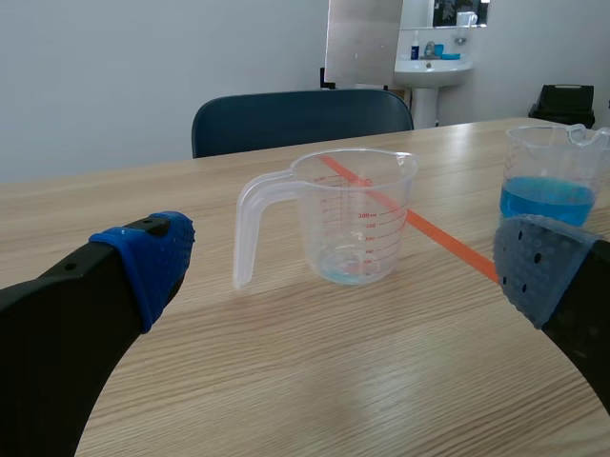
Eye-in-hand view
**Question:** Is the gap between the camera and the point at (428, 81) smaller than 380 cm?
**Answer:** yes

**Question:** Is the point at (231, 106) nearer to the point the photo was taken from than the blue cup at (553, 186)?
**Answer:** no

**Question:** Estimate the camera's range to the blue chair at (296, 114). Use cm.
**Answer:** roughly 74.0 cm

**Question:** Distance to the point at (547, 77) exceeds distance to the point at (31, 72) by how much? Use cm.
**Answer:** roughly 107.8 cm

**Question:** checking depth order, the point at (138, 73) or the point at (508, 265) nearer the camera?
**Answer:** the point at (508, 265)

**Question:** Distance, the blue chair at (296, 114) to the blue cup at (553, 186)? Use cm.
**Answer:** roughly 51.8 cm

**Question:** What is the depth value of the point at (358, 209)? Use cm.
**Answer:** roughly 24.1 cm

